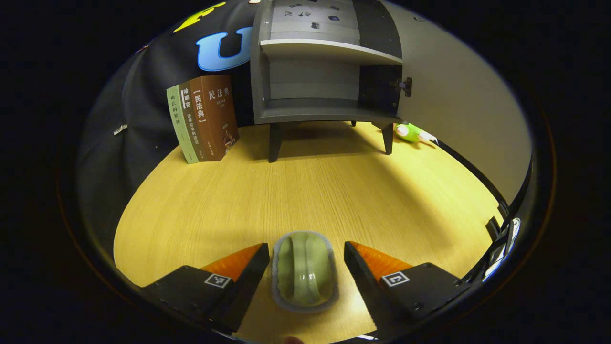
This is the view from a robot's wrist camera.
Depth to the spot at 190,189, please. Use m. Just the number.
0.279

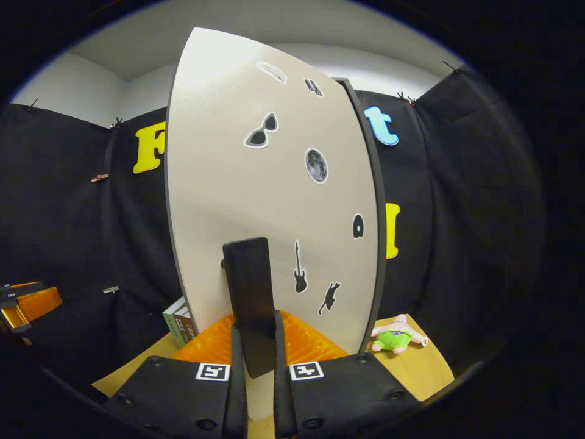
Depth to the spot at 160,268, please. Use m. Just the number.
0.810

